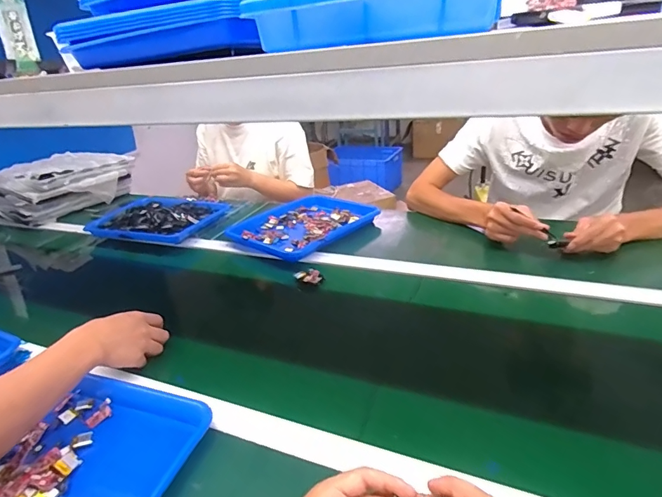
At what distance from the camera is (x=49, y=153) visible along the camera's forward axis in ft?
4.374

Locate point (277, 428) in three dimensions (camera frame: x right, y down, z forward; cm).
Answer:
(-6.5, 21.2, 52.0)

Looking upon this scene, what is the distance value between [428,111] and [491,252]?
671mm

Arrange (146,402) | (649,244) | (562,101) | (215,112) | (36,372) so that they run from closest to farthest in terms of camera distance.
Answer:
(562,101) → (215,112) → (36,372) → (146,402) → (649,244)

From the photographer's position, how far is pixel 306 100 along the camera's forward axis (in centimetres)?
34.5

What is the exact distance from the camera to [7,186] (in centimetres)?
113.3

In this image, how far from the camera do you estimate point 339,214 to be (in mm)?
1064

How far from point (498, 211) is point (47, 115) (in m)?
0.760

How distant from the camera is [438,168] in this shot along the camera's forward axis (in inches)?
41.94

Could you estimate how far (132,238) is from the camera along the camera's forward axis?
99.7 centimetres

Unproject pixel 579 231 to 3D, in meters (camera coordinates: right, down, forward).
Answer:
(0.449, -0.033, 0.817)

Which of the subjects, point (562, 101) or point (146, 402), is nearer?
point (562, 101)

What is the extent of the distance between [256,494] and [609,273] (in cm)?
75.5

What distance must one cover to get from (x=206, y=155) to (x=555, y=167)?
1.006 m

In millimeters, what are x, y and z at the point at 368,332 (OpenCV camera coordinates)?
(155, 359, 1891)

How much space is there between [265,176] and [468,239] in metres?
0.606

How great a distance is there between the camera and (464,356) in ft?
4.125

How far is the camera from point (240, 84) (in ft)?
1.144

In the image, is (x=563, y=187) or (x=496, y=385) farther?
(x=496, y=385)

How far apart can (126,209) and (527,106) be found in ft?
3.569

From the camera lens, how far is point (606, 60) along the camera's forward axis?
0.889 feet

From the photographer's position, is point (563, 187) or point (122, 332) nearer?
point (122, 332)

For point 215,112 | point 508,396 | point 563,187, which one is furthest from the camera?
point 508,396
